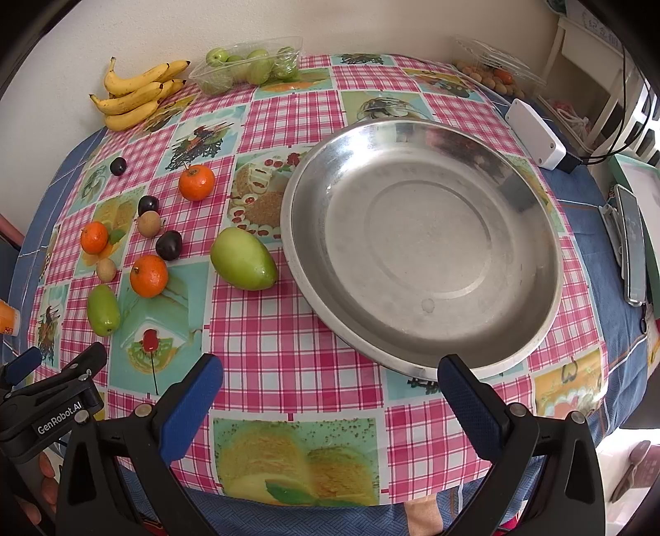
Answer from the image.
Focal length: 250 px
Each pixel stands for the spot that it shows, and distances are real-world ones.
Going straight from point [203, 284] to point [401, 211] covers 17.6 centimeters.
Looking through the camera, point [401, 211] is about 20.2 centimeters away.
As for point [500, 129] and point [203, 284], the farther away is point [500, 129].
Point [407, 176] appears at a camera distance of 21.6 centimeters.
